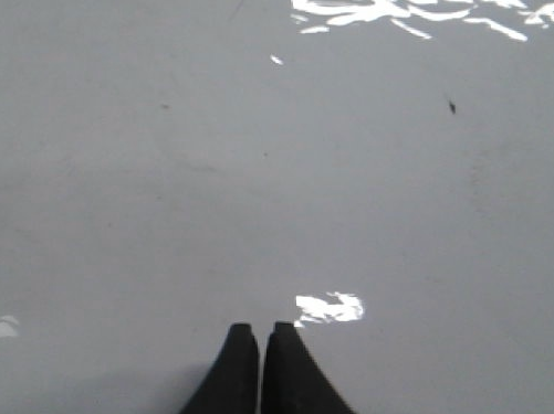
viewer distance to pixel (219, 364) (centimetres):
9
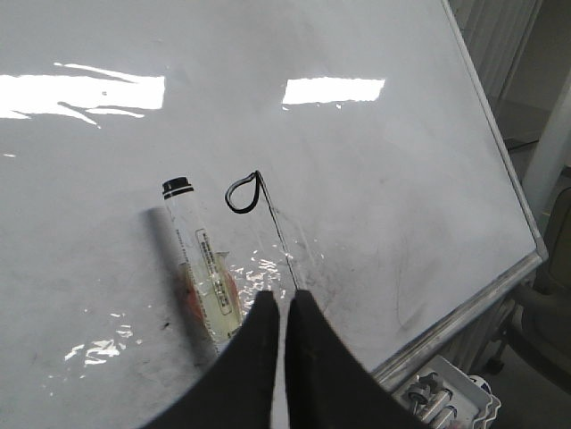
viewer distance to pixel (431, 382) (centimetres):
54
